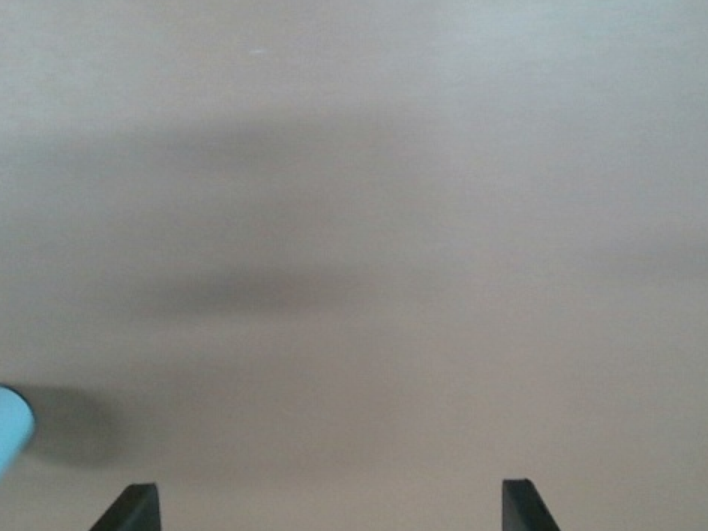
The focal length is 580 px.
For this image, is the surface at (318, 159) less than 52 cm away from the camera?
Yes

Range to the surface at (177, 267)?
43.8 cm

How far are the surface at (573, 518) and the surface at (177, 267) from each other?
38.8 cm

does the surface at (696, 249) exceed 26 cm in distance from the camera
Yes

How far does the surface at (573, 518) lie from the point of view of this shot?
48.4 cm

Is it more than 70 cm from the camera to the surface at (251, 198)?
No

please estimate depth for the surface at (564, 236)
41.1 cm

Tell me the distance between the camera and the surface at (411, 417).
46.4 cm

